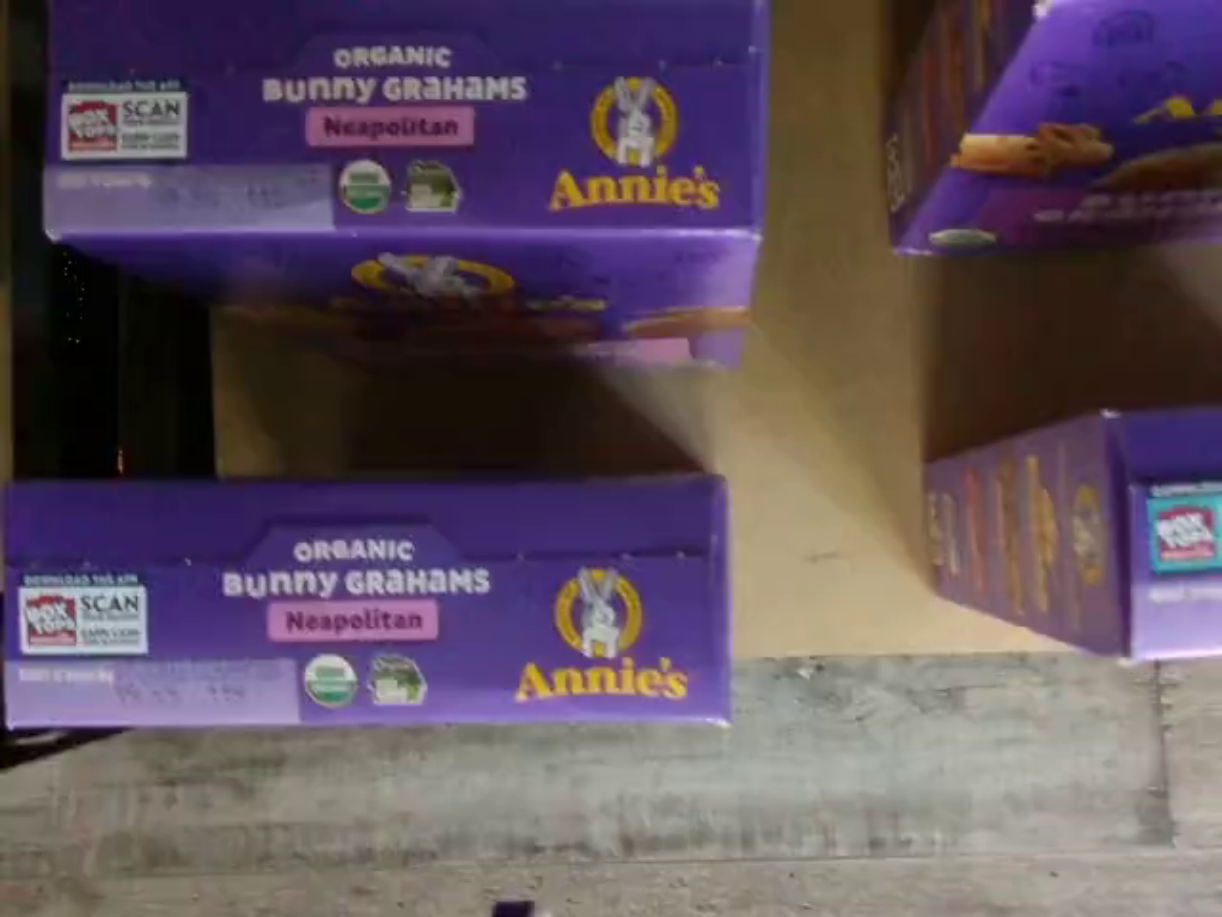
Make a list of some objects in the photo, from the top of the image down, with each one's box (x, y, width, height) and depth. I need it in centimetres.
1. purple cracker box: [44, 0, 724, 363]; 21.7 cm
2. purple cracker box: [884, 0, 338, 254]; 27.6 cm
3. purple cracker box: [926, 409, 296, 252]; 21.3 cm
4. purple cracker box: [4, 476, 725, 252]; 21.3 cm

